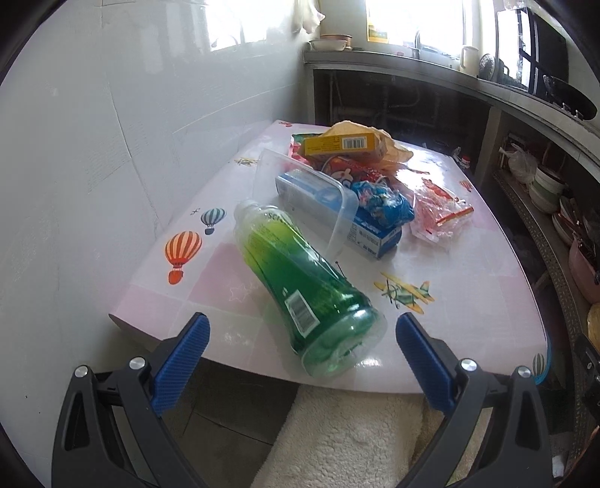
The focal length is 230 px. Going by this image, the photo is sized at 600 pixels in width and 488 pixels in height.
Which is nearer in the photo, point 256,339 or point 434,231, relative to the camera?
point 256,339

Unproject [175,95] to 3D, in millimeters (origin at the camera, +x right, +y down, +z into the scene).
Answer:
(-235, -296, 314)

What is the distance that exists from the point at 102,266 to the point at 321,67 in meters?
1.27

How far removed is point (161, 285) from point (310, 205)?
0.747 feet

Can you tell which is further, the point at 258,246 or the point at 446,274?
the point at 446,274

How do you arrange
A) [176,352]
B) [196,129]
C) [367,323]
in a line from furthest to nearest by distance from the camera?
[196,129]
[367,323]
[176,352]

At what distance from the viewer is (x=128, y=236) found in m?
0.30

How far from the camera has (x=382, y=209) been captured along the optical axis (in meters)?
0.24

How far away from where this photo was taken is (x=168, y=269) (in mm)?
272

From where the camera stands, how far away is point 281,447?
0.17 meters

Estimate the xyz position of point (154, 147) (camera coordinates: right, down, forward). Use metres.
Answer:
(-0.254, -0.184, 0.314)

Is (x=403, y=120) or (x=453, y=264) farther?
(x=403, y=120)

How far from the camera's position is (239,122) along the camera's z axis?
0.55m

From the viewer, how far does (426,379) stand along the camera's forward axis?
0.237 feet

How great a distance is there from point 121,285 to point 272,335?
0.927 ft

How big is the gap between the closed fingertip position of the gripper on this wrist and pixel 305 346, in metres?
0.03

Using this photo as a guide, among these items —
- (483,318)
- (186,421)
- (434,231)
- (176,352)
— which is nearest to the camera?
(176,352)

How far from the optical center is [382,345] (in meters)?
0.20

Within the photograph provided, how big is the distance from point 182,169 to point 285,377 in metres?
0.42

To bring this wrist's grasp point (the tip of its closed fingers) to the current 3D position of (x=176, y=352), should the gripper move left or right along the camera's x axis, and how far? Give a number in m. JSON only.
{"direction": "left", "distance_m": 0.048}

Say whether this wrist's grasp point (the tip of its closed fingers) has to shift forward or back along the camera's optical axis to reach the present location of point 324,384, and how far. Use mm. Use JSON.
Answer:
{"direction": "forward", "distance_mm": 46}

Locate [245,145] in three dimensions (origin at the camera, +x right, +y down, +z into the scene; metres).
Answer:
(-0.161, -0.314, 0.612)

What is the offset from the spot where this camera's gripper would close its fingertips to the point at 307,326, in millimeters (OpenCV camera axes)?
(5, 13, 17)

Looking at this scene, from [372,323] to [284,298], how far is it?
0.220 ft

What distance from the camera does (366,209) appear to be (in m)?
0.26

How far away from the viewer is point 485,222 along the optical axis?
1.024 ft

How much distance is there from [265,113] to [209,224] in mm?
562
